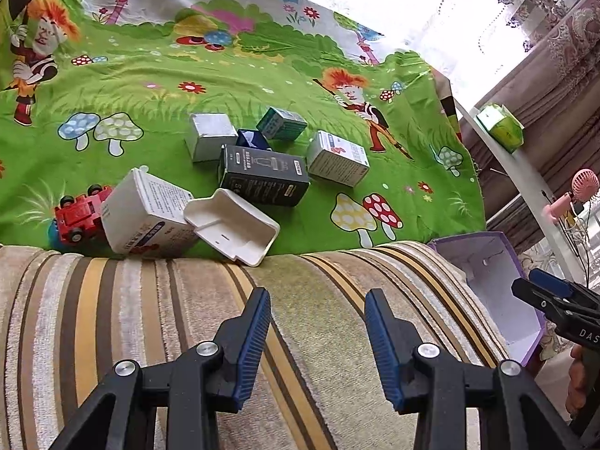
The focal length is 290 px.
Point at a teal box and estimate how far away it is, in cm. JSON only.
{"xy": [281, 123], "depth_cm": 30.4}
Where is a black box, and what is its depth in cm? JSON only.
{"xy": [262, 176], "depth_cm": 25.0}
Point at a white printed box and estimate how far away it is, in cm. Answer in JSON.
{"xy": [337, 158], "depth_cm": 32.7}
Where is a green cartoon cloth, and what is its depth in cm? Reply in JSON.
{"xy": [237, 84], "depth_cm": 39.9}
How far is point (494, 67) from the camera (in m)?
0.827
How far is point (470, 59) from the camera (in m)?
0.789
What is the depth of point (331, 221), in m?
0.315
